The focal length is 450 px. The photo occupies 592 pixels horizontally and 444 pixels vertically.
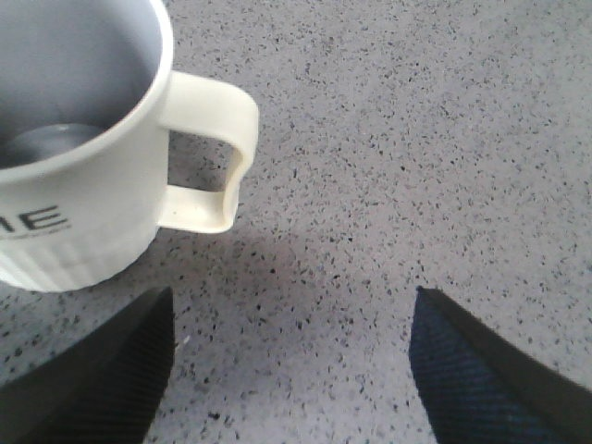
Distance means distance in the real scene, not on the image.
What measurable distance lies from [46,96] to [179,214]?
0.071m

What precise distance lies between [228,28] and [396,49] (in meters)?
0.101

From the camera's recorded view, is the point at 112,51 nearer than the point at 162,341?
No

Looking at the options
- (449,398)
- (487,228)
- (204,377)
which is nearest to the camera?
(449,398)

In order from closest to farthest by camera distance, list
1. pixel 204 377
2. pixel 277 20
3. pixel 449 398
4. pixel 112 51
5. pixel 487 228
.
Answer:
pixel 449 398
pixel 112 51
pixel 204 377
pixel 487 228
pixel 277 20

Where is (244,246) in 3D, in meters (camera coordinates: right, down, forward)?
(-0.022, 0.016, 0.204)

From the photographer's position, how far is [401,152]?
247mm

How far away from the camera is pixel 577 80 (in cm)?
30.6

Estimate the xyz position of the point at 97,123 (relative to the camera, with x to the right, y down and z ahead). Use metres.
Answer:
(-0.087, -0.039, 0.204)

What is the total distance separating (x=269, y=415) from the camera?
0.176 metres

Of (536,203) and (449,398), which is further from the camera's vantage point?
(536,203)

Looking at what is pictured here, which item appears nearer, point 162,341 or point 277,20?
point 162,341

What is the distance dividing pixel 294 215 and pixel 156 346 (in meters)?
0.125

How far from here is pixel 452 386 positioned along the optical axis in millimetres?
90

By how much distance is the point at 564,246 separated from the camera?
9.62 inches

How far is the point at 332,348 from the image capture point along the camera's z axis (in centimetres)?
19.4

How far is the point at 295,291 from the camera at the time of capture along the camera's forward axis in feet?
0.657

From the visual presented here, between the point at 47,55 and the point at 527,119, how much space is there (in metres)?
0.257

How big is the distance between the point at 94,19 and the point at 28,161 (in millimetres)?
83

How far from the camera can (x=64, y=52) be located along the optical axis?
163 millimetres

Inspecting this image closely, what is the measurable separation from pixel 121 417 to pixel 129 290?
0.109m

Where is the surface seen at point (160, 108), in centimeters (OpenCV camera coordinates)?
(-3.5, -2.7, 11.9)

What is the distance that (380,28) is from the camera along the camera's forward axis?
0.930ft
